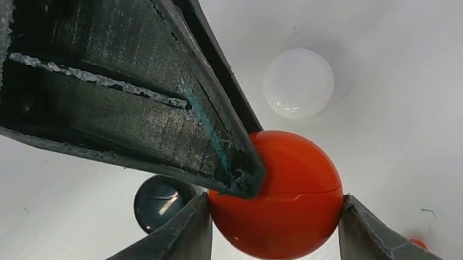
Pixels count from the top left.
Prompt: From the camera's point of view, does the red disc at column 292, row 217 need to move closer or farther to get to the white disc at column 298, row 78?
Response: farther

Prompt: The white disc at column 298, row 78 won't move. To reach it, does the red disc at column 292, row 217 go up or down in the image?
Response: up

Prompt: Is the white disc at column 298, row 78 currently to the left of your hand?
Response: no

